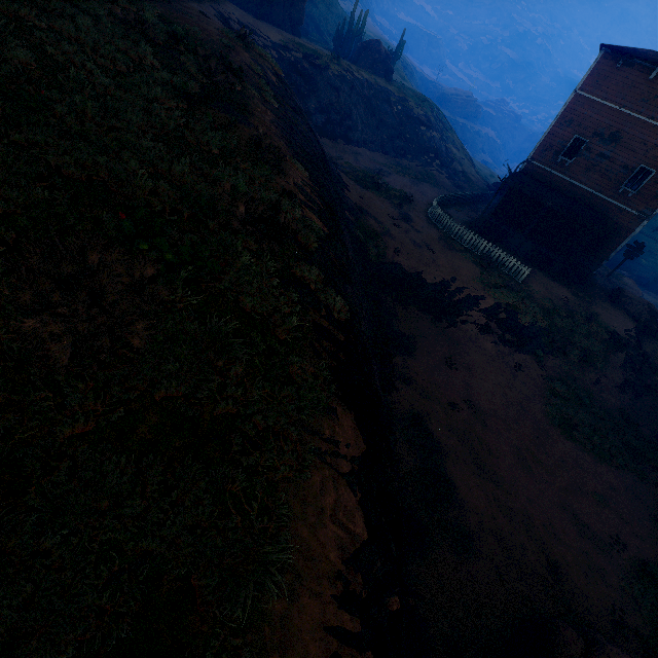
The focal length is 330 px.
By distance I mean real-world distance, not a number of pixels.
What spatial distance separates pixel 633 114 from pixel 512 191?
6784 millimetres

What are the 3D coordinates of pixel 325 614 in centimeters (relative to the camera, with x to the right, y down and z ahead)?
(-3, 259, 299)

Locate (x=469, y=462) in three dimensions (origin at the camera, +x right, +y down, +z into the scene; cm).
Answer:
(465, 441, 1091)

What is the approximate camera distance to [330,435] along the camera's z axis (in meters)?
4.30

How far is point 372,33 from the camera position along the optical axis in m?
66.9

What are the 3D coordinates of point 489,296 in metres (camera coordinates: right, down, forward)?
(8.59, -1.73, 17.56)

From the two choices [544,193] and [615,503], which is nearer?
[615,503]

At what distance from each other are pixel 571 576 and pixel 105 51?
17.1 meters

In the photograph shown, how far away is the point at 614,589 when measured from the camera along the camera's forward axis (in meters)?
9.33

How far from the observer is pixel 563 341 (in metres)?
17.8

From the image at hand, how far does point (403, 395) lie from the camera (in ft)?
39.2

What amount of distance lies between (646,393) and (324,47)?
50.9 m

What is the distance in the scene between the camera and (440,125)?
40.9 metres

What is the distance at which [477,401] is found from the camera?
43.8 ft

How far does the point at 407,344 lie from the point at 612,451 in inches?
379

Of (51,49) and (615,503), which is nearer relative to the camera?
(51,49)

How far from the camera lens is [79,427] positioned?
106 inches

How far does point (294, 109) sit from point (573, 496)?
19155 millimetres

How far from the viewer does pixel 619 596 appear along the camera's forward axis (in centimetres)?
922

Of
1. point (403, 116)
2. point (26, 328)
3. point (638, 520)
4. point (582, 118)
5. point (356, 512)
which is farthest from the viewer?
point (403, 116)

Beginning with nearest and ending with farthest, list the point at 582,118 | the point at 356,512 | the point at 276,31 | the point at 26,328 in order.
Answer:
1. the point at 26,328
2. the point at 356,512
3. the point at 582,118
4. the point at 276,31

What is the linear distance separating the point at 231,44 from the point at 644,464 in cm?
2470

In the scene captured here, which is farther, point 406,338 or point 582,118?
point 582,118
